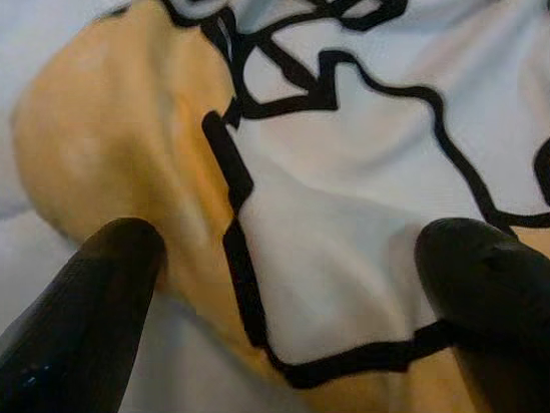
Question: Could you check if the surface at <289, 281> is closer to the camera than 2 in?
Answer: no

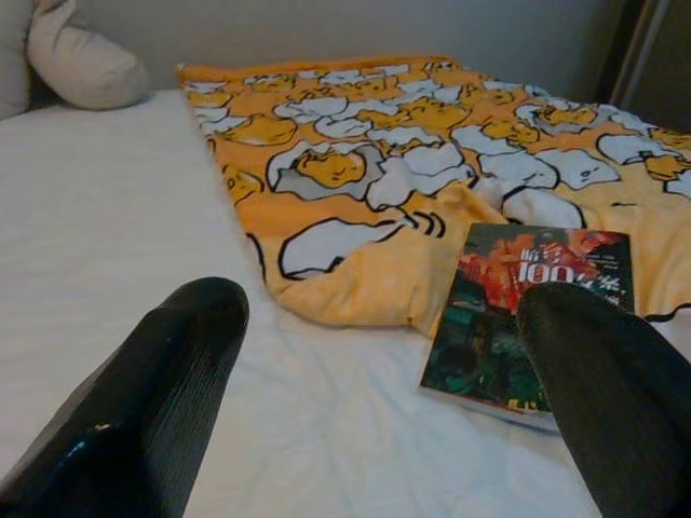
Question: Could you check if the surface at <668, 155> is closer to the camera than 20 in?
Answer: no

